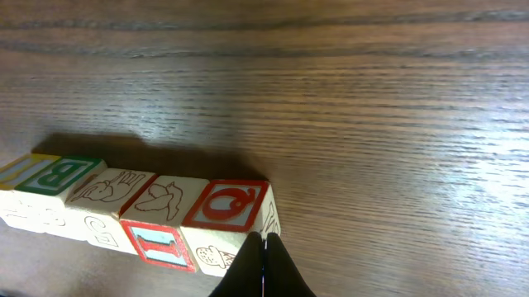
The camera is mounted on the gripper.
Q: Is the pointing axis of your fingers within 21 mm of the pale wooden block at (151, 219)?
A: nope
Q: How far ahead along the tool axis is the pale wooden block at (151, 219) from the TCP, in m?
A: In the pointing direction, the distance still to close between the jaws and the pale wooden block at (151, 219) is 0.014 m.
